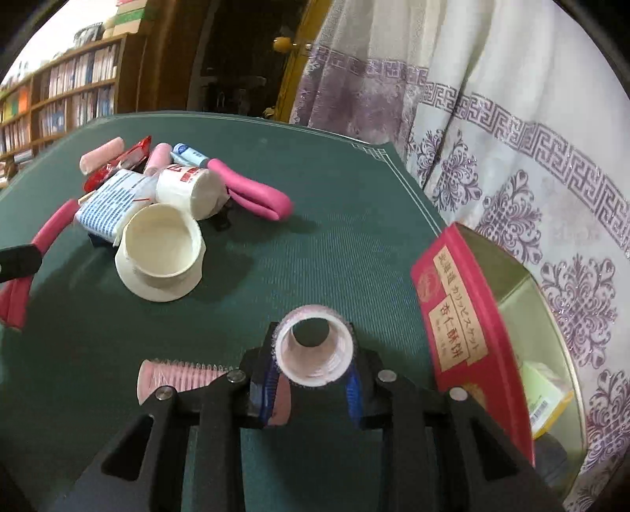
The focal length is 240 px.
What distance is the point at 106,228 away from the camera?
12.4 cm

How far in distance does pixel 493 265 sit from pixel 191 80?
2.897 metres

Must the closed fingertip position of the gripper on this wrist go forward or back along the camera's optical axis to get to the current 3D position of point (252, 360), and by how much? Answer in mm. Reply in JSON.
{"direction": "back", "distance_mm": 40}

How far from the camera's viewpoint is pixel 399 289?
0.650ft

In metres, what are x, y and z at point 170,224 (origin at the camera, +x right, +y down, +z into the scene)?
(-0.089, -0.028, 0.134)

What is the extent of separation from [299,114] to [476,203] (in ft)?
1.595

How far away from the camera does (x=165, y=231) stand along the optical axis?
0.432 ft

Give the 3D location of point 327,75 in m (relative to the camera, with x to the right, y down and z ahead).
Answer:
(0.042, -0.482, 0.460)

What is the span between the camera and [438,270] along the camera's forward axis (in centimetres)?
16.6

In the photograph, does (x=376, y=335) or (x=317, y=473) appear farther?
(x=376, y=335)

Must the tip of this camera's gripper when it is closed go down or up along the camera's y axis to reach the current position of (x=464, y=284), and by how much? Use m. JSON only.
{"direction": "up", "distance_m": 0.026}

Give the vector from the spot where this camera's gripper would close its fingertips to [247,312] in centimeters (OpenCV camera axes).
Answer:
(-4.1, -0.9, 1.8)

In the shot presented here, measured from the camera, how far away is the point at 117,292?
0.124 m

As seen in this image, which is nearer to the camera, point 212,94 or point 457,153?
point 457,153

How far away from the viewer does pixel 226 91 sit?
89.54 inches

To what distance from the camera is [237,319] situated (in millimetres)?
142

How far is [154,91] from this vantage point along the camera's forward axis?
87.5 centimetres

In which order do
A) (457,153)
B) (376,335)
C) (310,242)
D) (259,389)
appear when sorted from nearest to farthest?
(259,389)
(376,335)
(310,242)
(457,153)

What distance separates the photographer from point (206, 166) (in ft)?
0.776

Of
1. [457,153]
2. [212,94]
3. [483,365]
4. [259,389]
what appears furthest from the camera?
[212,94]

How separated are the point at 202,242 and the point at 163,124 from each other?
395mm

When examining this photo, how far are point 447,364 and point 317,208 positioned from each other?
0.638ft

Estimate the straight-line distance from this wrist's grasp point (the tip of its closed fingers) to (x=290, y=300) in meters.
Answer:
0.039

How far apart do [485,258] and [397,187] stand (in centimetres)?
21.4

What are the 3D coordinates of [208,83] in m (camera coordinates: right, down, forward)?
(-1.257, -2.301, 2.143)

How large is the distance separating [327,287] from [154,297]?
12.1 cm

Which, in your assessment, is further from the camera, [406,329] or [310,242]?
[310,242]
